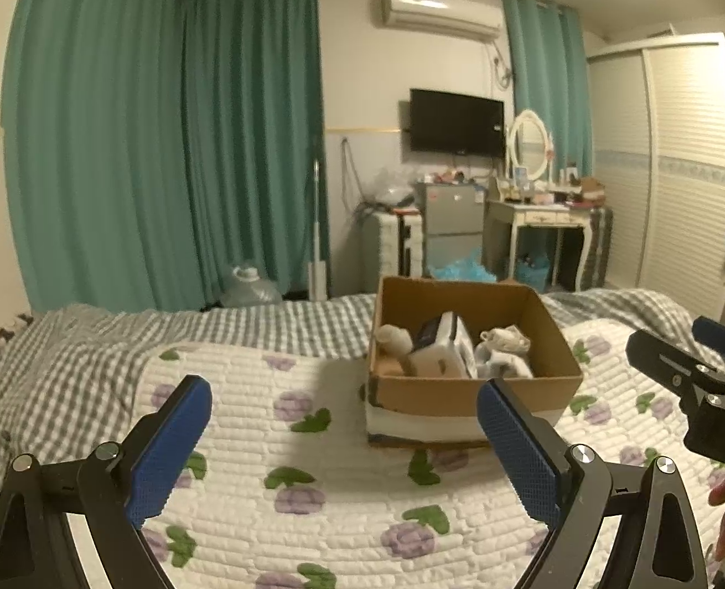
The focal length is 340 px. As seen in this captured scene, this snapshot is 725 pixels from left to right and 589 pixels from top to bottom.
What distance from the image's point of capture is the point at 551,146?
217.5 cm

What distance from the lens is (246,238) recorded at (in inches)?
86.70

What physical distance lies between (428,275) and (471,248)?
0.35 meters

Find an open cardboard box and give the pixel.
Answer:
[471, 389]

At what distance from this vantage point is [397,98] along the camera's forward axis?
6.583ft

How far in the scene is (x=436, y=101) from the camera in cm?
197.6

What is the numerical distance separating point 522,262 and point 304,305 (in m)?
1.99

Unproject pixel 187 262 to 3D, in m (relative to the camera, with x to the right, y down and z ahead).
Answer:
(-1.086, -0.195, 1.930)

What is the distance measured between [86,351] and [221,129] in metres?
2.00

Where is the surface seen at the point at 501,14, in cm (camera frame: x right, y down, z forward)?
(107.3, -204.8, 173.0)

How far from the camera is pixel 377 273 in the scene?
2039mm

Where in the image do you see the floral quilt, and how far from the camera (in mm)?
(317, 494), 302 mm

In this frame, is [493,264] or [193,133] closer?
[193,133]

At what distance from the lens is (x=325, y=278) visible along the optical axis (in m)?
2.26

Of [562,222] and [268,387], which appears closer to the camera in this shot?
[268,387]

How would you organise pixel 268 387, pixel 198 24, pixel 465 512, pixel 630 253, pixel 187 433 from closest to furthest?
1. pixel 187 433
2. pixel 465 512
3. pixel 268 387
4. pixel 198 24
5. pixel 630 253

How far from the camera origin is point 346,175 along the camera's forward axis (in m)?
2.15

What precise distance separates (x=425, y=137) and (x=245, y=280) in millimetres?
1473

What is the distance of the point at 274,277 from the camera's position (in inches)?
91.71
